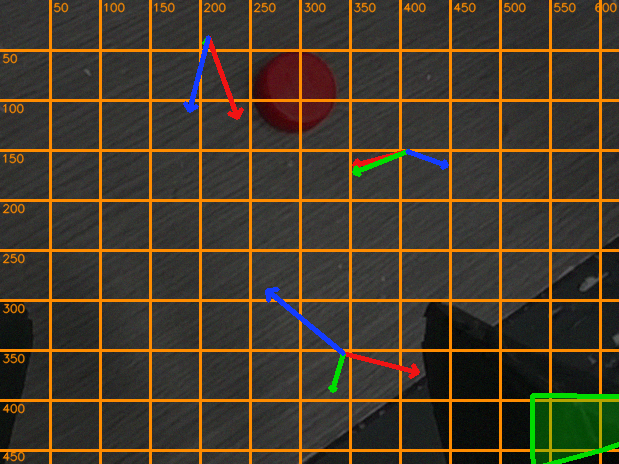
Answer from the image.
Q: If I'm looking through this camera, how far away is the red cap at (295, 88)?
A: 26.6 cm
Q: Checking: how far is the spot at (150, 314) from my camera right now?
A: 24.8 cm
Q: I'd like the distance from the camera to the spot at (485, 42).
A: 31.2 cm
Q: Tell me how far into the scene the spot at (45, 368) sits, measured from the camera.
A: 23.3 cm
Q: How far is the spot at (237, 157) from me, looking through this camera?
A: 26.6 cm
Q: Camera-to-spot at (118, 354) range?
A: 24.3 cm
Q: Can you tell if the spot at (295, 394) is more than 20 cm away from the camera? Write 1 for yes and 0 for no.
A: 1
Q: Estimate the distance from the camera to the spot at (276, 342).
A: 26.4 cm
